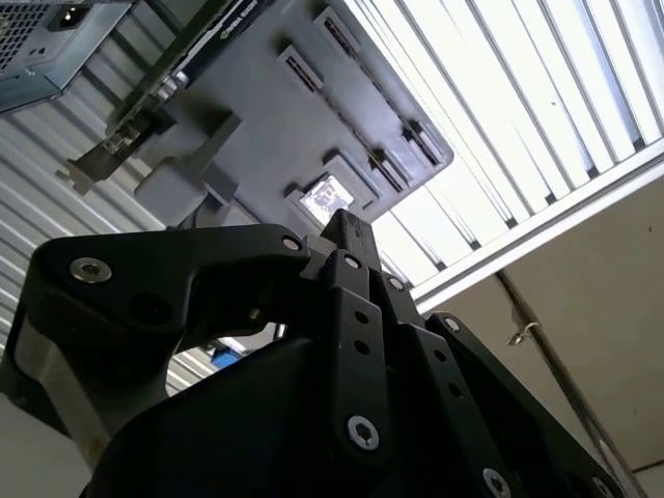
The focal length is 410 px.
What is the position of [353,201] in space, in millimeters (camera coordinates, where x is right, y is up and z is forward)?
(20, 41, 366)

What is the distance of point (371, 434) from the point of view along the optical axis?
0.206ft

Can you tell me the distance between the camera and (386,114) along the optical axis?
32.9 cm

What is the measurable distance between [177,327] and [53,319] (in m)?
0.020

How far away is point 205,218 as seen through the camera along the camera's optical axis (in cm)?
31.5

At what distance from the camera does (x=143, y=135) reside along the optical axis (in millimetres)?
300

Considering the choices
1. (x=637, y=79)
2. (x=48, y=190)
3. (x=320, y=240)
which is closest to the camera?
(x=320, y=240)

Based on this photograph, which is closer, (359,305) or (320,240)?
(359,305)

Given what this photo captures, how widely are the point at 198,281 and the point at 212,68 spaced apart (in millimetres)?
274

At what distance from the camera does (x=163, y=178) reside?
8.42 inches

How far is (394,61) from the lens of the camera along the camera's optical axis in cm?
31.5

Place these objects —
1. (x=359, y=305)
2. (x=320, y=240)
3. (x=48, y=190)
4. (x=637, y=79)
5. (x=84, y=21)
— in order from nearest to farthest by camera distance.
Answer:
(x=359, y=305) < (x=320, y=240) < (x=84, y=21) < (x=637, y=79) < (x=48, y=190)

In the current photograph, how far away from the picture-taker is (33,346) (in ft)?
0.231

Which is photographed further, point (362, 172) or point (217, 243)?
point (362, 172)

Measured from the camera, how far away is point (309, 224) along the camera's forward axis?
14.89 inches

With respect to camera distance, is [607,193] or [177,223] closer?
[177,223]

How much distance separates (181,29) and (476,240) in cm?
31.4

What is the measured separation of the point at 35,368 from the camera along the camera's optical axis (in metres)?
0.072

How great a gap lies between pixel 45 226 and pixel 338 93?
1.009 feet

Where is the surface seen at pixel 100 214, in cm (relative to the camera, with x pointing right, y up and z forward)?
(-21.8, 3.2, 38.6)

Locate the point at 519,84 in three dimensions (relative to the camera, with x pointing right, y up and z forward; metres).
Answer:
(0.150, 0.130, 0.324)

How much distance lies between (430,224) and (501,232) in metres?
0.072

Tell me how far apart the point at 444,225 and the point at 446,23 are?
0.172 metres
